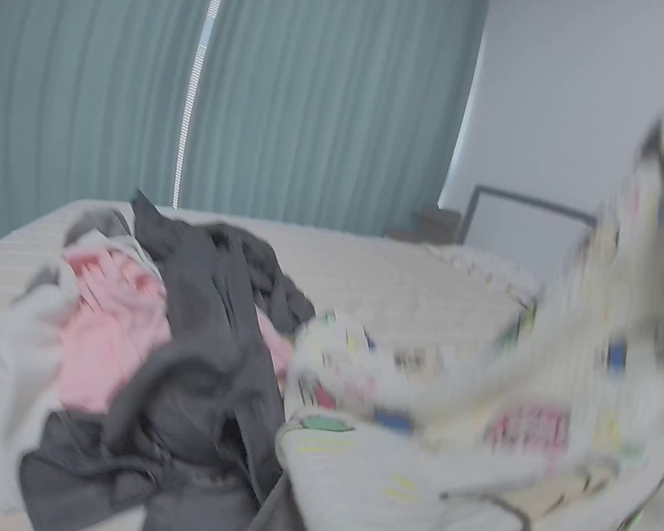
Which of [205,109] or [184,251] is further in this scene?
[205,109]

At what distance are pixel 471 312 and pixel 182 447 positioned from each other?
27.63 inches

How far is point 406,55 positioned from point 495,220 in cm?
110.4

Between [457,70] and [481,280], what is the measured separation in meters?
1.50

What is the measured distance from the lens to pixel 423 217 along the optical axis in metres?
1.90

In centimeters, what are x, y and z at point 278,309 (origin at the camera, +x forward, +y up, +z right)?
(36.0, -5.6, -7.0)

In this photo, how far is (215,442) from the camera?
14.3 centimetres

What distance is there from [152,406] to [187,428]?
0.03m

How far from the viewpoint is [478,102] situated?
1.66m

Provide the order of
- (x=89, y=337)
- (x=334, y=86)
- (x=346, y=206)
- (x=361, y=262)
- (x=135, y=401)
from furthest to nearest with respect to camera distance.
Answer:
1. (x=346, y=206)
2. (x=334, y=86)
3. (x=361, y=262)
4. (x=89, y=337)
5. (x=135, y=401)

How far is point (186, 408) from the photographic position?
146 mm

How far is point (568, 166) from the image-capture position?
1.14 m

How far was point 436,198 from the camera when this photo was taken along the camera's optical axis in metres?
1.94

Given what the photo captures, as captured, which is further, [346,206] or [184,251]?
[346,206]

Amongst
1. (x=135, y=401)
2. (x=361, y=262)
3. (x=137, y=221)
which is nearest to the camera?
(x=135, y=401)

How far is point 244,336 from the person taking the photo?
0.18 metres

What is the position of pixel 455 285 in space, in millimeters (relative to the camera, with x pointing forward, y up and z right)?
(895, -61, 408)

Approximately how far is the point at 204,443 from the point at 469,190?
1931 mm

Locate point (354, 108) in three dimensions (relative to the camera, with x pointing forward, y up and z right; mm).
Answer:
(1483, 874, 125)

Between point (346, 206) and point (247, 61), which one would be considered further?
point (346, 206)

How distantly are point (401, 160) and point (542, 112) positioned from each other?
2.882 ft

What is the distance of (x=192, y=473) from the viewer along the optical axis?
5.65 inches

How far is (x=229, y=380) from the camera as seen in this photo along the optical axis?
16.1 cm
